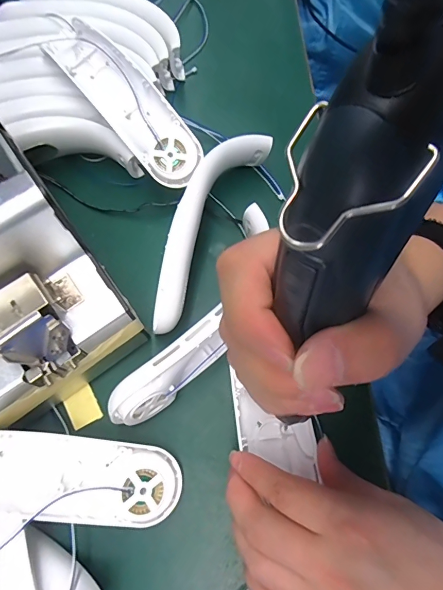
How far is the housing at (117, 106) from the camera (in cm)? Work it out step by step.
Edge pixels: (67, 21), (195, 168)
Actual size ~ 17.1 cm
Size in the image = sqrt((195 - 67)**2 + (168 - 21)**2) = 195 px
Focal length ~ 400 px
Distance = focal length * actual size / size in the image = 400 * 17.1 / 195 = 35.1 cm
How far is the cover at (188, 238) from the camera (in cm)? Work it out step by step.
Edge pixels: (261, 134), (154, 333)
Actual size ~ 19.7 cm
Size in the image = sqrt((261 - 154)**2 + (333 - 134)**2) = 226 px
Distance = focal length * actual size / size in the image = 400 * 19.7 / 226 = 34.9 cm
